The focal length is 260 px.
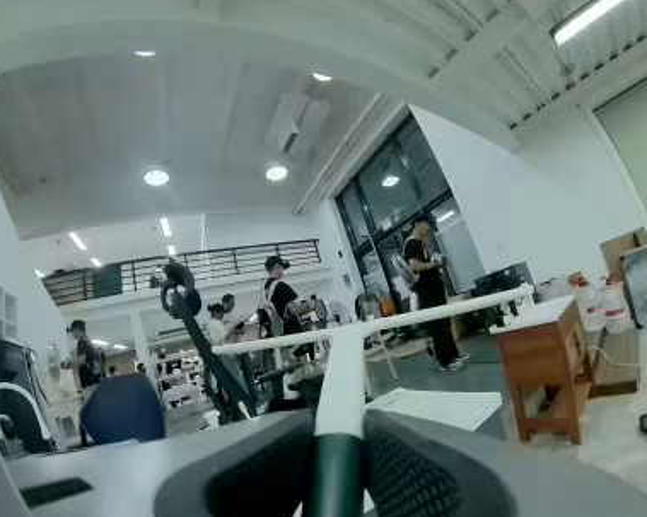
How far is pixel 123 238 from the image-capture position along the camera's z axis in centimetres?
579.0

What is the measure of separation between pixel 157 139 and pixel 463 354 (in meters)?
6.81

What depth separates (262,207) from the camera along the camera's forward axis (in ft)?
25.34

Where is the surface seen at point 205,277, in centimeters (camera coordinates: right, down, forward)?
(-299.8, 43.5, 629.2)

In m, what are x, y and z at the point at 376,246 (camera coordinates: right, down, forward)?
(1.259, -0.299, 6.088)

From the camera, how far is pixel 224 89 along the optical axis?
448.2cm

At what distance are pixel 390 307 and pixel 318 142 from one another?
4.32 metres

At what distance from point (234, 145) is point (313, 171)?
6.946 ft

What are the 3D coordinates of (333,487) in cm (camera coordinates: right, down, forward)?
(0.2, 7.9, 7.0)

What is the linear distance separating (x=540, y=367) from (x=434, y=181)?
416.0 centimetres

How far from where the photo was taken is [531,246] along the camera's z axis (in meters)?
2.95

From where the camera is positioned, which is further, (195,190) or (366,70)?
(195,190)

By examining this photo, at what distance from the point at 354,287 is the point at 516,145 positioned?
4.70 m

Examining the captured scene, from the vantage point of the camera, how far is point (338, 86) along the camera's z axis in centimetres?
482.3

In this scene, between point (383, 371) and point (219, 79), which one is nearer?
point (383, 371)

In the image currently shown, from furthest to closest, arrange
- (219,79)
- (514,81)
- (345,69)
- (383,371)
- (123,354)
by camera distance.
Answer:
(123,354) > (219,79) > (383,371) > (514,81) > (345,69)

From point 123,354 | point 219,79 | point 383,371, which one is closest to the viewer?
point 383,371

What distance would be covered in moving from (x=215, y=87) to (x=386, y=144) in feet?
12.07

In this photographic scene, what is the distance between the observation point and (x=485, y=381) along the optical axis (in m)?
1.70

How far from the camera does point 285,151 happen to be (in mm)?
5317

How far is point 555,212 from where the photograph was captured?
2631 mm

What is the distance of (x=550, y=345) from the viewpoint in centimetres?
101.6
